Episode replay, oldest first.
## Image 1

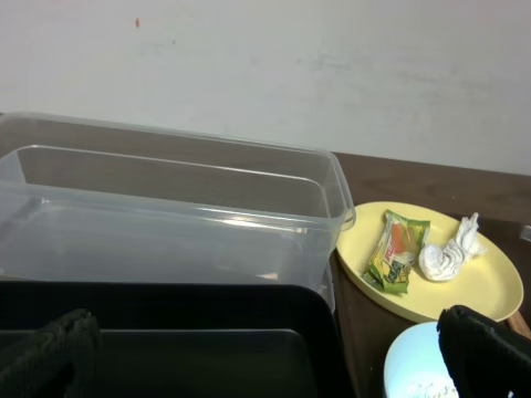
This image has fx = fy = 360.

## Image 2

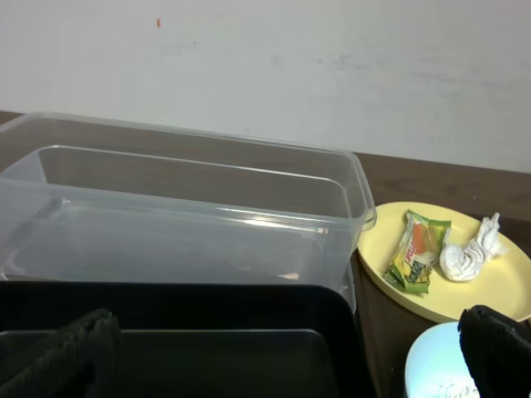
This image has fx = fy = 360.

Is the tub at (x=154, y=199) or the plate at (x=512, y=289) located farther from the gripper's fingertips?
The plate.
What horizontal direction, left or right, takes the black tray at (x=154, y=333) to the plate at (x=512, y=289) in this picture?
Right.
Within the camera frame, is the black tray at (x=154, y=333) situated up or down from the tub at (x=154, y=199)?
Down.
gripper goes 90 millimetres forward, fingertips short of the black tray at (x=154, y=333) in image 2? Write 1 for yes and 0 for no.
1
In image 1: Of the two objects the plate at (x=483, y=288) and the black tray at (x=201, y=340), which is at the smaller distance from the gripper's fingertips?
The black tray.
